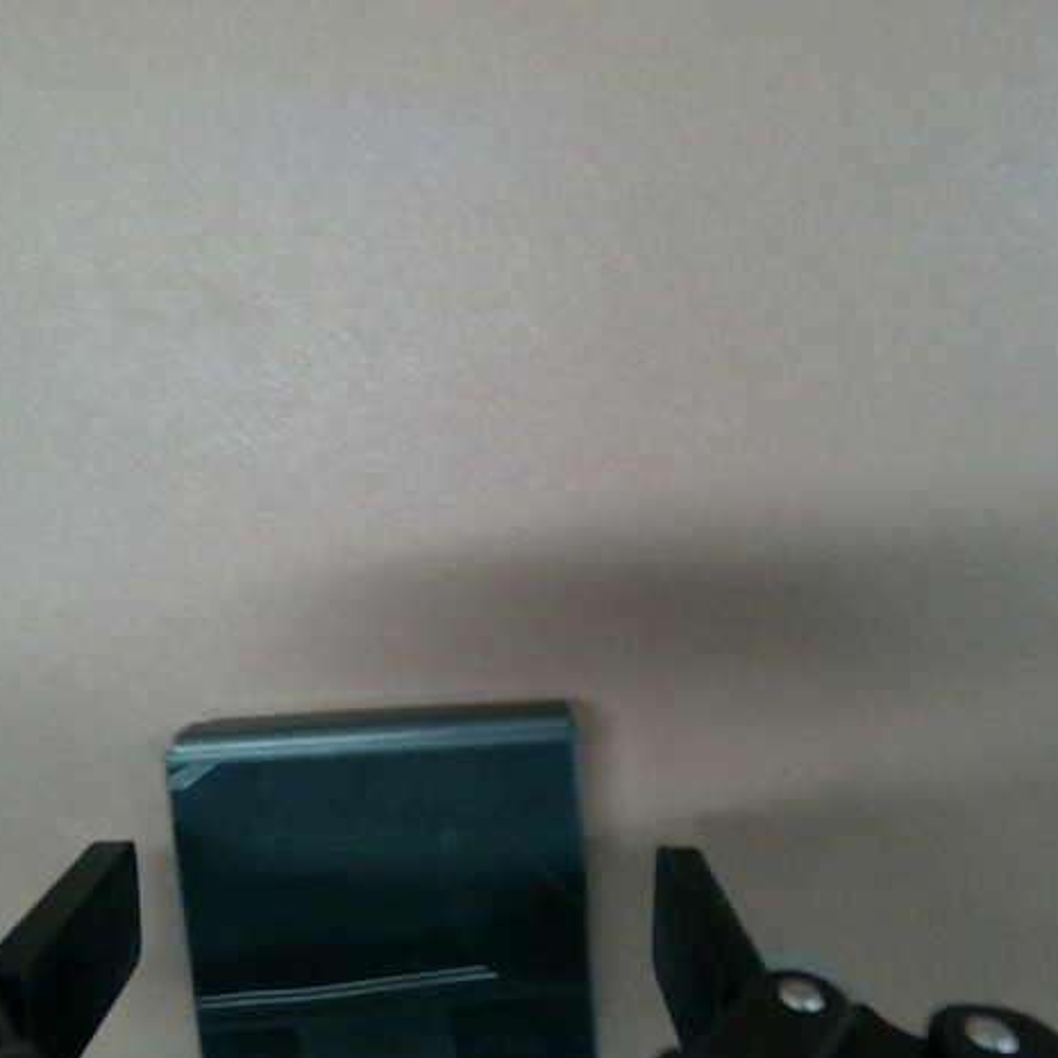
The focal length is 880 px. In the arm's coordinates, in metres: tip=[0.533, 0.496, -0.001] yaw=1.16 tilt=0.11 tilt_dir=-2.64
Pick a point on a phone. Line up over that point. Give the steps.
Phone: pixel (384, 897)
Where the gripper would land: (404, 868)
Gap right in the picture ≈ -0.002 m
Gap up in the picture ≈ -0.001 m
Picture right, in the arm's axes = (cos(yaw), sin(yaw)) = (cos(1.16), sin(1.16)) = (0.399, 0.917)
Picture up, in the arm's axes = (-sin(yaw), cos(yaw)) = (-0.917, 0.399)
Move = gap right × picture right + gap up × picture up = -0.002 × (0.399, 0.917) + (-0.001) × (-0.917, 0.399) = (0.000, -0.002) m
Goal = tip + move = (0.533, 0.496) + (0.000, -0.002) = (0.533, 0.494) m
Distance to move = √(0.000² + (-0.002)²) = 0.002 m
Lined up already (within 0.02 m)? 0.002 < 0.02, so yes
